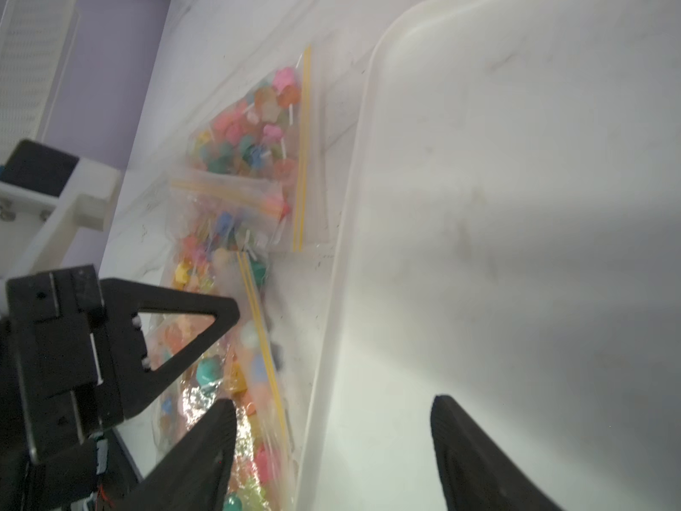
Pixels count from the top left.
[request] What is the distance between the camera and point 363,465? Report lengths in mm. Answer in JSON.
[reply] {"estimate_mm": 171}
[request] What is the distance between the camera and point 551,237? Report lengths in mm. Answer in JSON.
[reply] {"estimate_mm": 138}
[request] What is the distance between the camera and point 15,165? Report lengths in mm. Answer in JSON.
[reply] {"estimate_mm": 146}
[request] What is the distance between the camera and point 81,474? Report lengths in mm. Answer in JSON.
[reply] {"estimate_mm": 345}
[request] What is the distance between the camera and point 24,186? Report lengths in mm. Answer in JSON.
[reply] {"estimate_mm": 145}
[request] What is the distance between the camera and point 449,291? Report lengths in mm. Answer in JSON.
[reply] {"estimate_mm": 160}
